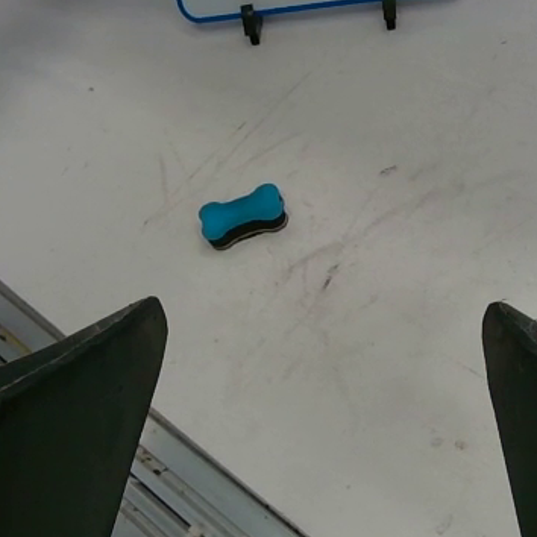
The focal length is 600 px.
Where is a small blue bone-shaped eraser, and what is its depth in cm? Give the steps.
Location: (254, 214)
Edges: (202, 231), (283, 203)
Size in the image = √((283 - 202)² + (231 - 203)²) = 86 px
True size ≈ 7.2 cm
Depth = focal length · true size / size in the image = 600 · 7.2 / 86 = 50.2 cm
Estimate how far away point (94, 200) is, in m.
0.569
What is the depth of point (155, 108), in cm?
61.2
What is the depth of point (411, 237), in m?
0.490
